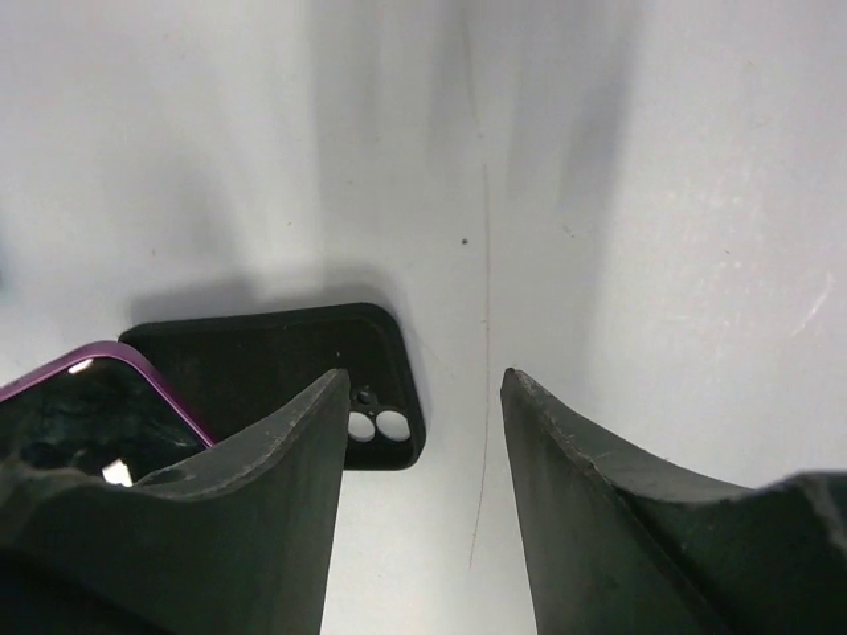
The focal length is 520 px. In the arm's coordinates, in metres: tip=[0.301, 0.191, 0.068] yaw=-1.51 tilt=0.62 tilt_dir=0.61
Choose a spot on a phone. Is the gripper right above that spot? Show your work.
Phone: at (98, 413)
Where the gripper would land: (475, 317)
Offset right in the picture ≈ -0.101 m
Offset up in the picture ≈ -0.016 m
Picture right, in the arm's axes = (cos(yaw), sin(yaw)) = (cos(-1.51), sin(-1.51)) = (0.061, -0.998)
Picture up, in the arm's axes = (-sin(yaw), cos(yaw)) = (0.998, 0.061)
Move = offset right * picture right + offset up * picture up = -0.101 * (0.061, -0.998) + (-0.016) * (0.998, 0.061) = (-0.022, 0.100) m
Target = tip + move = (0.301, 0.191) + (-0.022, 0.100) = (0.279, 0.291) m
Distance to move = sqrt((-0.022)^2 + 0.100^2) = 0.102 m
Lined up (within 0.02 m)? 0.102 >= 0.02, so no
